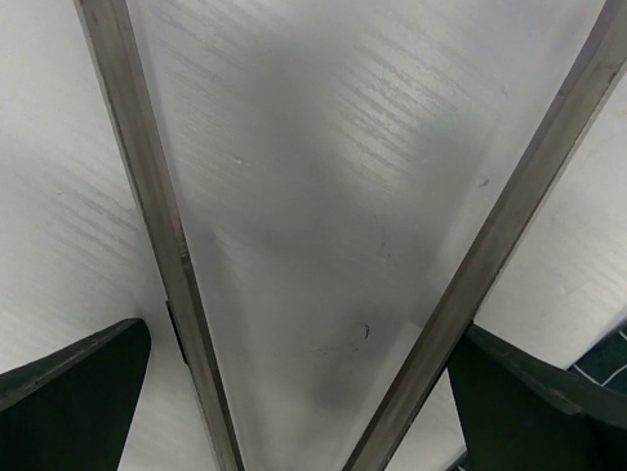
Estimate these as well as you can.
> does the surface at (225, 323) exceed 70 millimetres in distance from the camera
yes
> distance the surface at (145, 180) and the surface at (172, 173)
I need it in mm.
8 millimetres
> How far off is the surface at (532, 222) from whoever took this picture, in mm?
140 millimetres
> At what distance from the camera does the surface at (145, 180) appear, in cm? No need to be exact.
13 centimetres
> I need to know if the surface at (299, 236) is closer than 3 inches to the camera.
no
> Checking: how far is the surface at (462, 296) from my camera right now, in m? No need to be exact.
0.15 metres
